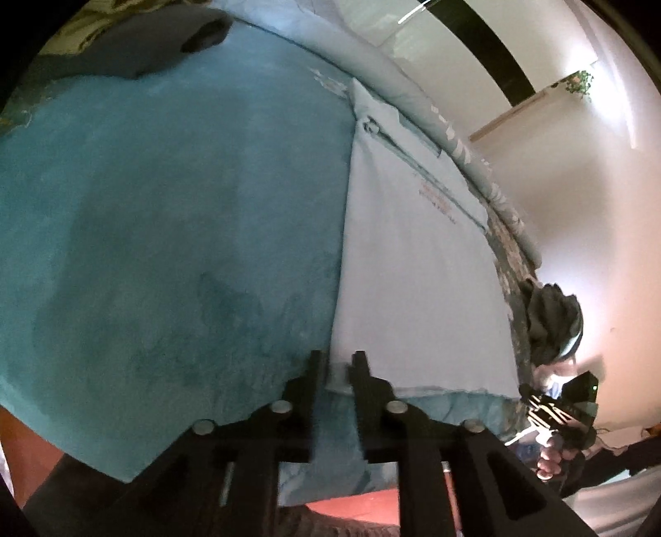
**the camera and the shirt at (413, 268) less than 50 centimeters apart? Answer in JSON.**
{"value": true}

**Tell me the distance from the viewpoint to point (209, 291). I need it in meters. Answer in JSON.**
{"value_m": 0.109}

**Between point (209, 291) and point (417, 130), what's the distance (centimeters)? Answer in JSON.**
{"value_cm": 62.3}

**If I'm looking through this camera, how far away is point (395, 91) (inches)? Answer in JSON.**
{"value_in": 18.1}

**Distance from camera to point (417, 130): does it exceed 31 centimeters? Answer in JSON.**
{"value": true}

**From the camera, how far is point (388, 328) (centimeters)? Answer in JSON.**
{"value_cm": 16.5}

